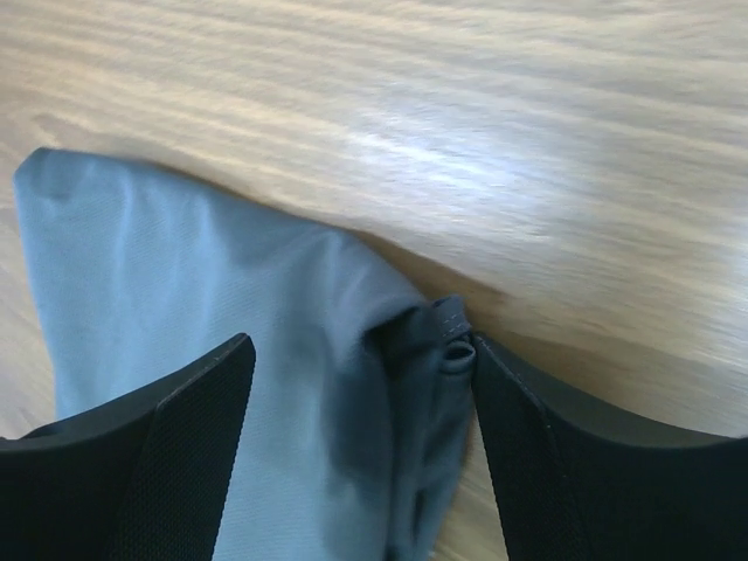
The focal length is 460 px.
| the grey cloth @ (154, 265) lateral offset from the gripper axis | Left 9 cm |
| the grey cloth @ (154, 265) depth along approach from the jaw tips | 6 cm |
